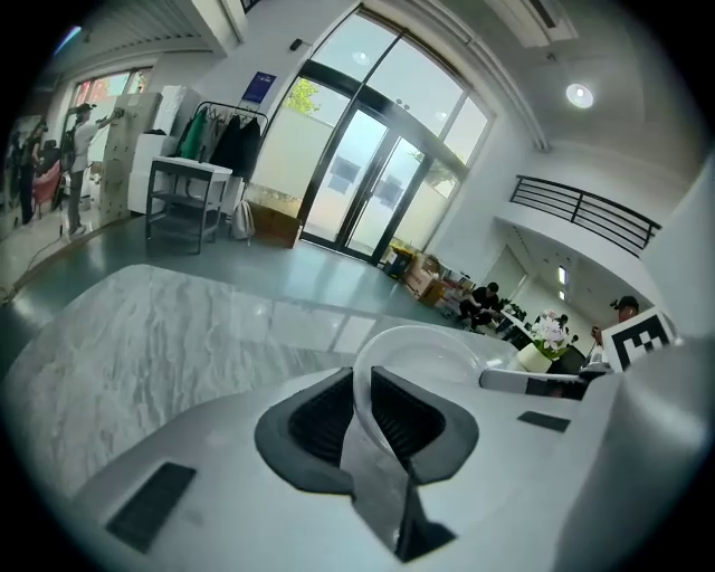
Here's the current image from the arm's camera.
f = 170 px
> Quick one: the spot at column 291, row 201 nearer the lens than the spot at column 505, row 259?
yep
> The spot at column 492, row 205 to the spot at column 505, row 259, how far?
6.7 ft
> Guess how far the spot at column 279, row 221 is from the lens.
6.6 ft
